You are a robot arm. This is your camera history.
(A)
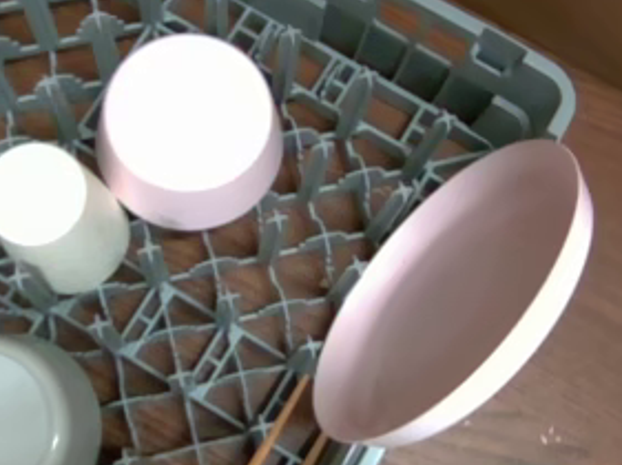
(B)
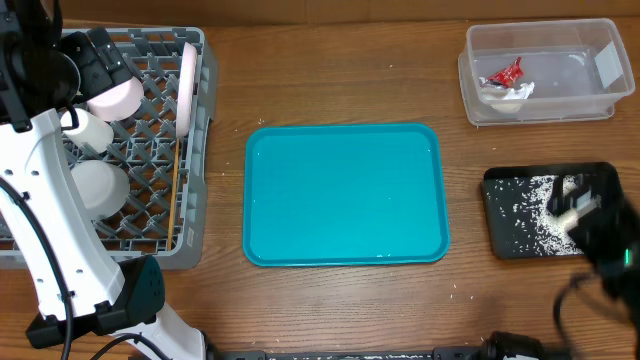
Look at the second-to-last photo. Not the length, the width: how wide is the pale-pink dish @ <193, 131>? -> Around 105 mm across.
